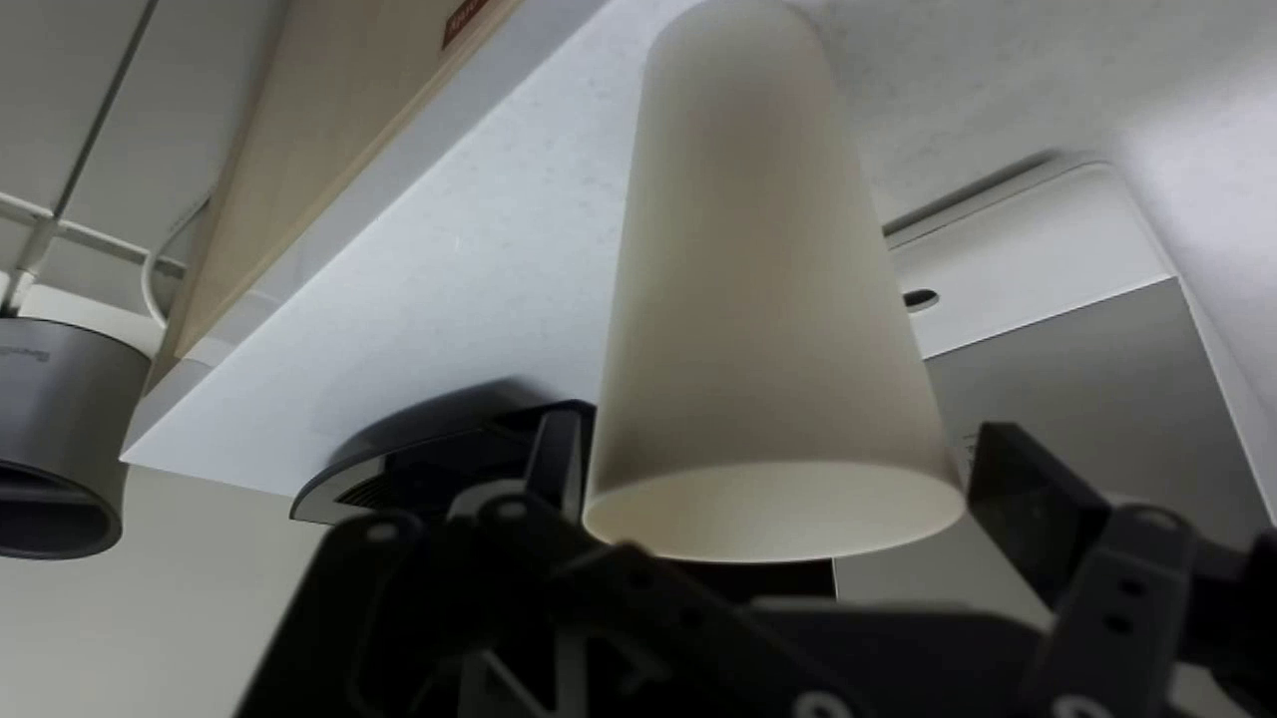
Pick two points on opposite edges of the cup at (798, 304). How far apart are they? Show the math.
Real size: about 14.4 cm
Edges: (768, 563), (828, 63)
Apparent size = sqrt((828 - 768)^2 + (563 - 63)^2) = 504 px
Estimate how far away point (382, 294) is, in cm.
36.5
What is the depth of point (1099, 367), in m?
0.32
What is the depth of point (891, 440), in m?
0.14
